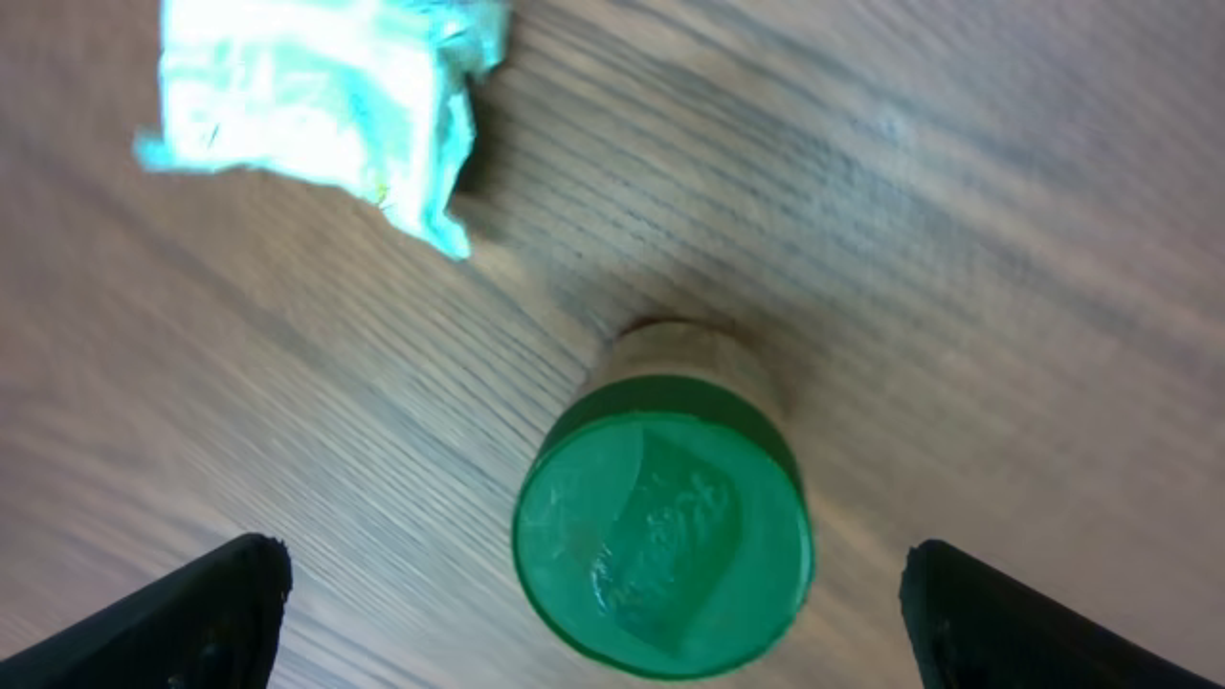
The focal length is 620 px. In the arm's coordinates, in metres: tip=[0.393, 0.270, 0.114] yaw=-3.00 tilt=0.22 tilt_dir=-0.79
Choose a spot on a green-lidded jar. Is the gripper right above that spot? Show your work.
Green-lidded jar: pixel (665, 552)
Going straight down, the gripper lands at: (629, 469)
Gap right in the image ≈ 0.008 m
Gap up in the image ≈ -0.018 m
Image right, in the arm's axes = (cos(yaw), sin(yaw)) = (cos(-3.00), sin(-3.00)) = (-0.990, -0.141)
Image up, in the arm's axes = (-sin(yaw), cos(yaw)) = (0.141, -0.990)
Move = gap right · image right + gap up · image up = 0.008 · (-0.990, -0.141) + (-0.018) · (0.141, -0.990) = (-0.010, 0.017) m
Target = tip + move = (0.393, 0.270) + (-0.010, 0.017) = (0.383, 0.287) m
Distance to move = √((-0.010)² + 0.017²) = 0.01972 m
Lined up (within 0.02 m)? 0.01972 < 0.02, so yes
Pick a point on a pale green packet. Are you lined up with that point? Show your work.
Pale green packet: pixel (316, 85)
Going straight down, the gripper lands at: (629, 469)
Gap right in the image ≈ -0.095 m
Gap up in the image ≈ 0.084 m
Image right, in the arm's axes = (cos(yaw), sin(yaw)) = (cos(-3.00), sin(-3.00)) = (-0.990, -0.141)
Image up, in the arm's axes = (-sin(yaw), cos(yaw)) = (0.141, -0.990)
Move = gap right · image right + gap up · image up = -0.095 · (-0.990, -0.141) + 0.084 · (0.141, -0.990) = (0.106, -0.070) m
Target = tip + move = (0.393, 0.270) + (0.106, -0.070) = (0.499, 0.200) m
Distance to move = √(0.106² + (-0.070)²) = 0.127 m
Lined up (within 0.02 m)? 0.127 ≥ 0.02, so no
